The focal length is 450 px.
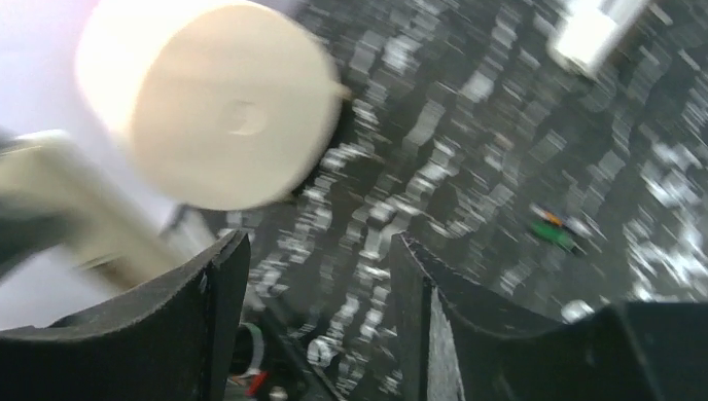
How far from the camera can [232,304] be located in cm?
12.3

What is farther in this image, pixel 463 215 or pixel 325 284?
pixel 325 284

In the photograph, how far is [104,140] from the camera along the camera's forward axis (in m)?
0.636

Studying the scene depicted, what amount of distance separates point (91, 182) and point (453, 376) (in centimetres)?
17.0

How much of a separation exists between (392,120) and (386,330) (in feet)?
0.760

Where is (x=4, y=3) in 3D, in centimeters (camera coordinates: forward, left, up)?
(49.9, 41.0, 23.1)

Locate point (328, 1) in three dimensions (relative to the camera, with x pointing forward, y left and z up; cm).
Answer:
(65.9, 3.8, 29.9)

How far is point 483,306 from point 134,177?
71.2 centimetres

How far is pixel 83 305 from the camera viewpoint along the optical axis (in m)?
0.731

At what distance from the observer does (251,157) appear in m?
0.498

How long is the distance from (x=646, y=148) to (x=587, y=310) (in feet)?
0.431

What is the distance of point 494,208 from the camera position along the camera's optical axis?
1.349 feet

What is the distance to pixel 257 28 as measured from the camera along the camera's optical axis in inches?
16.83

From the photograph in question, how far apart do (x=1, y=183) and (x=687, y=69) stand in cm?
43.7

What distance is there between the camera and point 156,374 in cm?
7.0

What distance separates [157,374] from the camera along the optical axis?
0.232 ft

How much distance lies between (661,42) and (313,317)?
0.424 m

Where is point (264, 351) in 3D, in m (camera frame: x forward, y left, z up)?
(0.548, 0.110, -0.184)

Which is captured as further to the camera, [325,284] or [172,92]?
[325,284]

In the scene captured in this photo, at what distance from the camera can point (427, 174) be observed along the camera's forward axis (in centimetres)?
46.7

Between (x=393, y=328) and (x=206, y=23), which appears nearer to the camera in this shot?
(x=206, y=23)

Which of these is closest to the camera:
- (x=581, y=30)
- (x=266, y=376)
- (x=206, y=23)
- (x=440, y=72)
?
(x=581, y=30)

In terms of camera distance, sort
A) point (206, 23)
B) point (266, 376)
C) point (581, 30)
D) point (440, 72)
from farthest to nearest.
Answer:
1. point (266, 376)
2. point (440, 72)
3. point (206, 23)
4. point (581, 30)
